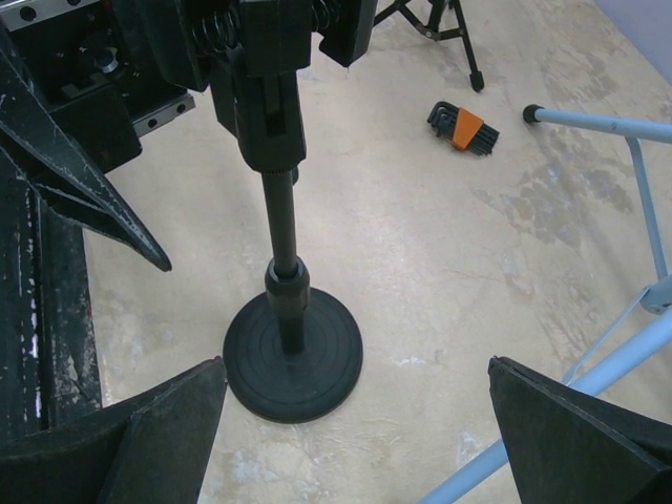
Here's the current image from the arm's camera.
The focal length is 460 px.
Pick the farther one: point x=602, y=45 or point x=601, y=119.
Point x=602, y=45.

